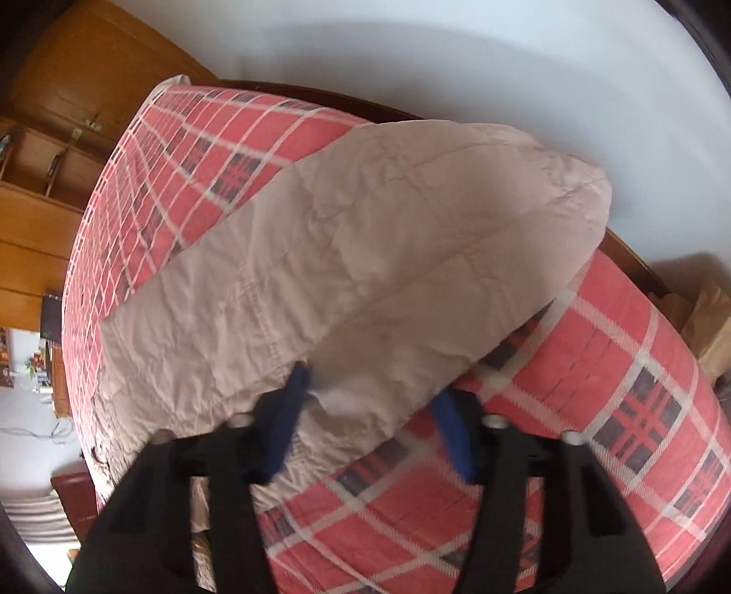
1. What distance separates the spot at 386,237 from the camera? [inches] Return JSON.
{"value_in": 4.6}
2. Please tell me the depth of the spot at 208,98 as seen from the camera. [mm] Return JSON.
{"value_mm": 226}
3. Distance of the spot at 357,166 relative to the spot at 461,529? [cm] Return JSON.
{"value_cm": 17.6}
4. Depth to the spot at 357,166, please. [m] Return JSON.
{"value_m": 0.125}
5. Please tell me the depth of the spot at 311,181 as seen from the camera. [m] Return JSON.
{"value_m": 0.133}
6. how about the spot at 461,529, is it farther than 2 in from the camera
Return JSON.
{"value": true}
